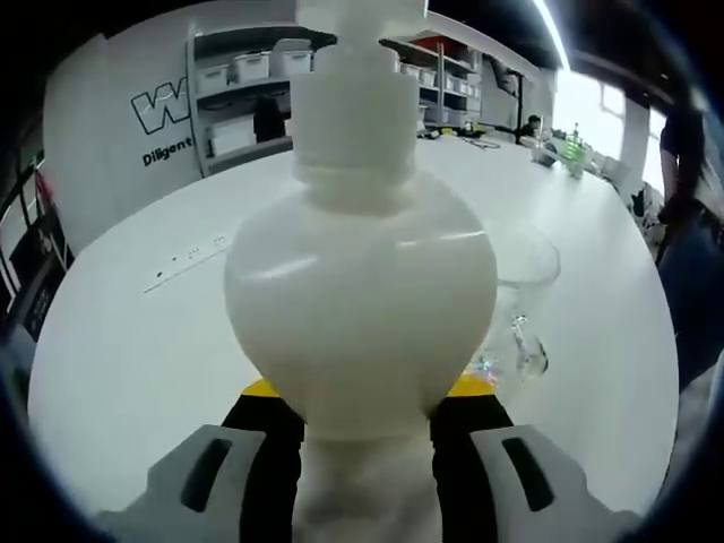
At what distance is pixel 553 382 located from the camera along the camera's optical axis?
0.120 meters

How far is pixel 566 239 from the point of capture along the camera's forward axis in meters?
0.268

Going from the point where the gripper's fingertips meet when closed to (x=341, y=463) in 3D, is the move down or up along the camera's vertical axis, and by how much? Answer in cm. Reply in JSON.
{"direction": "down", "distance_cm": 5.4}

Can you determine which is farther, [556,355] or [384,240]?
[556,355]

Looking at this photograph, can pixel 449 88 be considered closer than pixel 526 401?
No

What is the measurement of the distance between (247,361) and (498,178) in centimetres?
60.2

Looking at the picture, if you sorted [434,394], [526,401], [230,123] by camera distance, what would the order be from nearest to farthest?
1. [434,394]
2. [526,401]
3. [230,123]

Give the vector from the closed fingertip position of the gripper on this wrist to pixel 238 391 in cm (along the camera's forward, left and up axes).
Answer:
(0.6, 8.5, -3.0)

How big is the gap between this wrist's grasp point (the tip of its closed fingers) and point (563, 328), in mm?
178

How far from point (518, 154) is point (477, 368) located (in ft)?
3.787

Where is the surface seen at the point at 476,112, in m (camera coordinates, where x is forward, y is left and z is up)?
(3.443, -2.064, 3.023)

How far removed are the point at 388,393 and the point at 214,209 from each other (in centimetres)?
48.0

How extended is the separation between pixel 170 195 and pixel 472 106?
4.661 metres

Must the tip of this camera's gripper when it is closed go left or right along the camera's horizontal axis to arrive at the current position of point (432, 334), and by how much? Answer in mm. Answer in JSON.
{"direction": "right", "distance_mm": 18}

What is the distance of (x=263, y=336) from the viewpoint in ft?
0.165

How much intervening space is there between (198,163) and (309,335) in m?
2.833

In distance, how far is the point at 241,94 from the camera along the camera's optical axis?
1649mm

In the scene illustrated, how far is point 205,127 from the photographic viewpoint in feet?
5.655

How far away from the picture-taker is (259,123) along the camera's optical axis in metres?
1.952

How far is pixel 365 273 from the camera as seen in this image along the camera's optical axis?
0.164ft

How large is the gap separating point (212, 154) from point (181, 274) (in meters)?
2.056

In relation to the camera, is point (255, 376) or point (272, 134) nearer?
point (255, 376)

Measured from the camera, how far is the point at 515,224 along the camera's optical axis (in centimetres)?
29.7

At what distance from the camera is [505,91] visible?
1.171 meters

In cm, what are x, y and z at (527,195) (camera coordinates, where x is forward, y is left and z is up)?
(40.4, -33.7, 16.3)

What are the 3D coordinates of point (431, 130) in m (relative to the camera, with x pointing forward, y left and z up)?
(0.948, -0.297, 0.660)

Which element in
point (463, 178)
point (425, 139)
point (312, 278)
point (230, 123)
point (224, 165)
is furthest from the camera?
point (224, 165)
